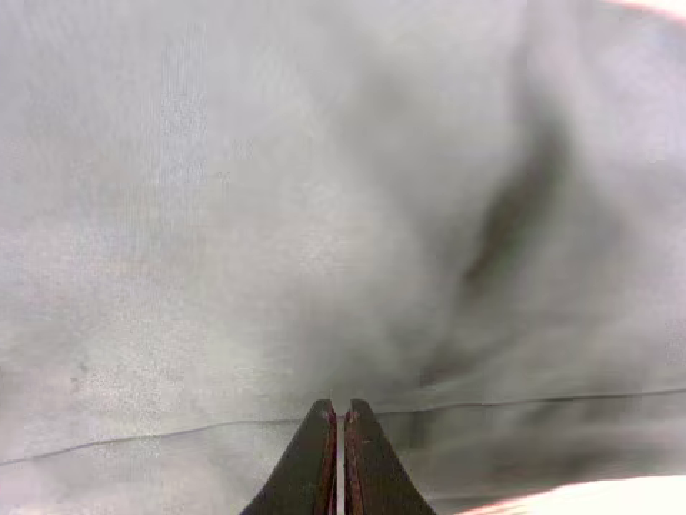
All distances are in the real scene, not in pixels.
How far from the spot at (150, 325) is the spot at (526, 23)? A rough figure will do. 7 inches
Estimate the real-world distance between the spot at (642, 272) and the spot at (257, 106). A rough figure will do. 8 inches
Which one is farther, camera-wise: the spot at (642, 272) or the spot at (257, 106)? The spot at (642, 272)
is the spot at (146, 53) more distant from the lens than the spot at (526, 23) Nope
In three-dimensional space, how far apart are the spot at (310, 23) and the spot at (293, 331)? A rough figure will do. 5 inches
